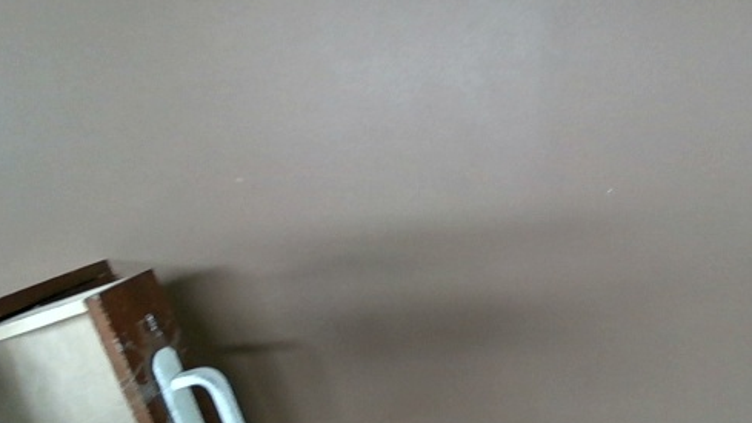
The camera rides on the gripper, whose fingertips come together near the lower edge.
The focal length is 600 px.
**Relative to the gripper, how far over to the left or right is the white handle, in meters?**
left: 0.150 m

